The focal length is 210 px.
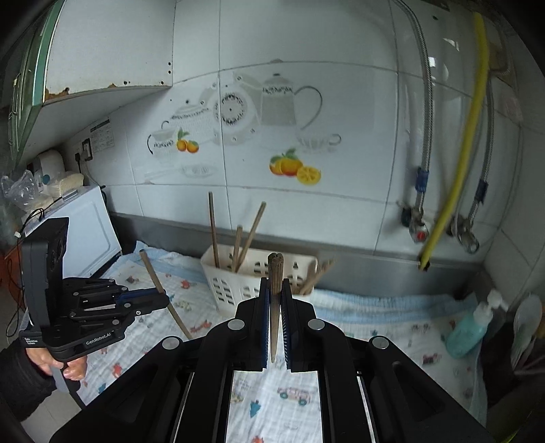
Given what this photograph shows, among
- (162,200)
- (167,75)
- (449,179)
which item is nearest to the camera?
(449,179)

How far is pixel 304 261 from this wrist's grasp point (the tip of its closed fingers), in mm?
233

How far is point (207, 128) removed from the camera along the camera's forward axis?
384mm

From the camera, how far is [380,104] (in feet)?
0.888

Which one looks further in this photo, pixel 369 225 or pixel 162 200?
pixel 162 200

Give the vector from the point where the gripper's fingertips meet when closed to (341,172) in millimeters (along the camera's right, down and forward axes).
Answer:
(125, -144, 226)

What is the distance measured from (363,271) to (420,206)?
0.600ft

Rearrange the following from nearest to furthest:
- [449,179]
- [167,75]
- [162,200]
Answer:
[449,179], [167,75], [162,200]

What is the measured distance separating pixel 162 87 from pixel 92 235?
47.6cm

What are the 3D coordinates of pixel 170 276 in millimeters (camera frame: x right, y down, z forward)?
(-274, 121, 508)

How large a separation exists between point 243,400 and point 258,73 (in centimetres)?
56.0

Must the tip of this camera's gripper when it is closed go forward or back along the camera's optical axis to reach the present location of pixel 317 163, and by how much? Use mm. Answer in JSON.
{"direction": "forward", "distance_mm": 232}

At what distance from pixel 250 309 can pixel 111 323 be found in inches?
5.59

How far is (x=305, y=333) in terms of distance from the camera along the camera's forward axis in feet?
0.253

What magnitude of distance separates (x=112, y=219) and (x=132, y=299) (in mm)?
656

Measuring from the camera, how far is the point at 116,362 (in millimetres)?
274

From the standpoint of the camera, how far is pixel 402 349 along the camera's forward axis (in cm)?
30.3

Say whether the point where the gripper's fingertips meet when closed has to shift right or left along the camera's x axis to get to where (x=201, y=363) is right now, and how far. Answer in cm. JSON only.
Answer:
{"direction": "left", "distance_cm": 2.4}

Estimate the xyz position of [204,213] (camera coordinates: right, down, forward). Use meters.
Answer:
(-0.167, -0.045, 0.498)

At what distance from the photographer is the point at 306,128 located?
1.095 feet

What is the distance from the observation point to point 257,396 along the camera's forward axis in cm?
26.2

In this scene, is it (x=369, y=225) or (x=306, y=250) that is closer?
(x=369, y=225)

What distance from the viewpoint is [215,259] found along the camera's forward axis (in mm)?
383

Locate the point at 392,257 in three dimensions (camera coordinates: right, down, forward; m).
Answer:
(0.250, 0.054, 0.381)

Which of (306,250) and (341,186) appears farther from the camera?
(306,250)

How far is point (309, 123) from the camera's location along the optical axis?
0.328m

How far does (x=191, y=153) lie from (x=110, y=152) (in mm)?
363
